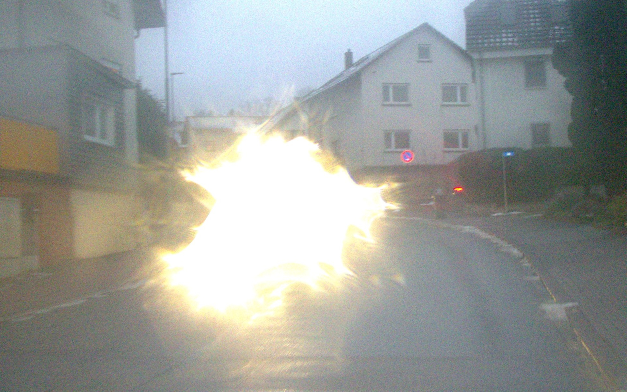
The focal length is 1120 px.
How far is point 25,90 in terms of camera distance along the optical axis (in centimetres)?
2343

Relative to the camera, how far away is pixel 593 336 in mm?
10494

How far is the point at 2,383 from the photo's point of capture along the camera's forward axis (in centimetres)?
880

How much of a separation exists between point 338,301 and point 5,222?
6774 mm

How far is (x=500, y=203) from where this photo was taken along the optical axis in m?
43.5

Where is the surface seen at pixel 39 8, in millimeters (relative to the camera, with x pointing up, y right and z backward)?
(5033, -7531, -30916)

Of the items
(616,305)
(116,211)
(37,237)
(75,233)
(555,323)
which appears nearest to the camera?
(555,323)

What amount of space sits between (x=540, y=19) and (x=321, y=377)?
137ft

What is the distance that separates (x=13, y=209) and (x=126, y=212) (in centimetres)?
717

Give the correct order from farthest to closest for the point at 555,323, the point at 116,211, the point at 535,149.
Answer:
the point at 535,149, the point at 116,211, the point at 555,323

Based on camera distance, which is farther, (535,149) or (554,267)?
(535,149)

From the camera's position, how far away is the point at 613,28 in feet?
84.3

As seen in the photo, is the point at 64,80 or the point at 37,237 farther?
the point at 64,80

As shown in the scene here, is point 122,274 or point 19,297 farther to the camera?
point 122,274

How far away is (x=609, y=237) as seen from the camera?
22.5 metres

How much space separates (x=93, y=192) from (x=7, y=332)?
39.5ft

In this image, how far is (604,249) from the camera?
19.9 metres

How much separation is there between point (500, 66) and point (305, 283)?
31.7m

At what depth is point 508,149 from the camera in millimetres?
42116

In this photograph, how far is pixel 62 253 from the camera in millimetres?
21715

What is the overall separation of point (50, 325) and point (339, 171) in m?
57.8

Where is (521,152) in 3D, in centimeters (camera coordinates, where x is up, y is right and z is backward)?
(146, 788, -4197)

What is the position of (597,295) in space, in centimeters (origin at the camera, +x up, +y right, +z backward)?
(-125, 349, -1364)
